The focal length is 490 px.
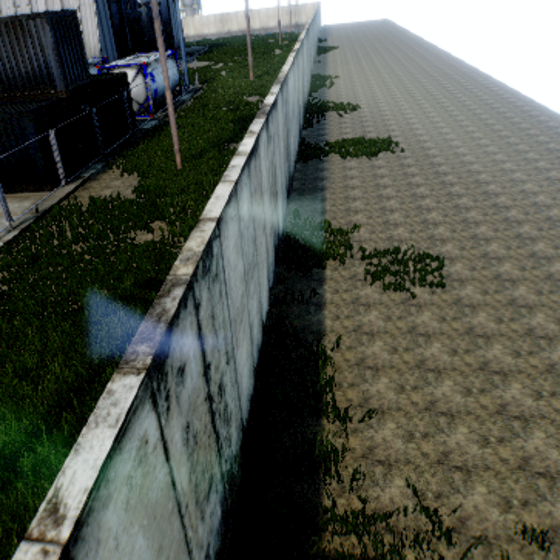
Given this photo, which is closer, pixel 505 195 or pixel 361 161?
pixel 505 195

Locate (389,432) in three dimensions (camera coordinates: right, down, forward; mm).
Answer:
(1580, 2254, 7648)

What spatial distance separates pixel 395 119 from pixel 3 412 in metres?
21.5

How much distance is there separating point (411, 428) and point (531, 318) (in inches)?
152

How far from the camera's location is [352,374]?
28.8 ft

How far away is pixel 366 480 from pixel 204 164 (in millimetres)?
14459

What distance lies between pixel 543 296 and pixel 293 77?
1111 centimetres

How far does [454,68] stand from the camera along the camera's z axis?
3509 centimetres

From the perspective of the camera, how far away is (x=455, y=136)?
20857 millimetres

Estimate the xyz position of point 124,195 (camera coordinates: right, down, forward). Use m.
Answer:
(-5.73, -3.12, 17.40)

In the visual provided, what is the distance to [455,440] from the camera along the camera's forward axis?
7.51m

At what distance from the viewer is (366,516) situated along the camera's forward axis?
6.32 m

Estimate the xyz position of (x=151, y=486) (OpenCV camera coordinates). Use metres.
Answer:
(-0.88, 1.40, 3.32)

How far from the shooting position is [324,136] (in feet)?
73.4

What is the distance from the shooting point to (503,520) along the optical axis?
6.44 m

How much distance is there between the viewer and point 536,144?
19234 millimetres

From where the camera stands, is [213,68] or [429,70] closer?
[429,70]

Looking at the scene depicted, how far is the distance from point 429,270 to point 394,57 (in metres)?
36.3

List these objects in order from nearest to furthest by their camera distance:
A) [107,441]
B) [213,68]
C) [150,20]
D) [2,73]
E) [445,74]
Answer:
[107,441]
[2,73]
[445,74]
[213,68]
[150,20]

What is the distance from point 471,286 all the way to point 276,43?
58130 millimetres

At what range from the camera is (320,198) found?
15.9 m

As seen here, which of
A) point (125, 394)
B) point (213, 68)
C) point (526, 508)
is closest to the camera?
point (125, 394)

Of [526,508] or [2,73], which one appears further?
[2,73]
